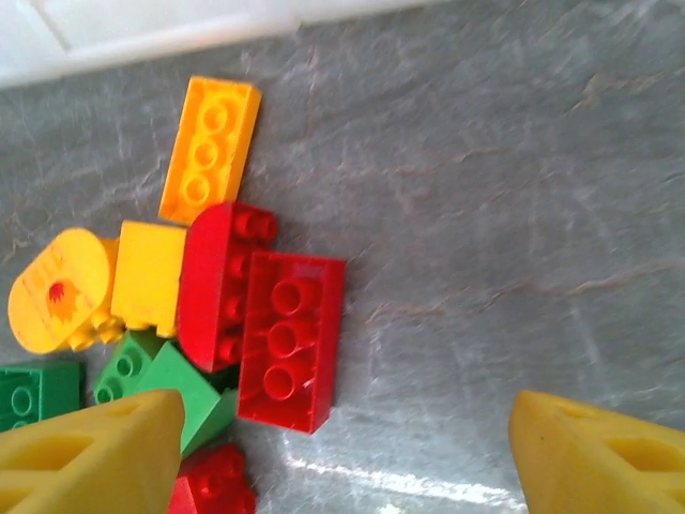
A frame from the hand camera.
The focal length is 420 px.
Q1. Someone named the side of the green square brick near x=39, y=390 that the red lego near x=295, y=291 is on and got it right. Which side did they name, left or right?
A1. Right.

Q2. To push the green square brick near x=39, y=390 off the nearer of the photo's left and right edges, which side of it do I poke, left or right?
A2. Right.

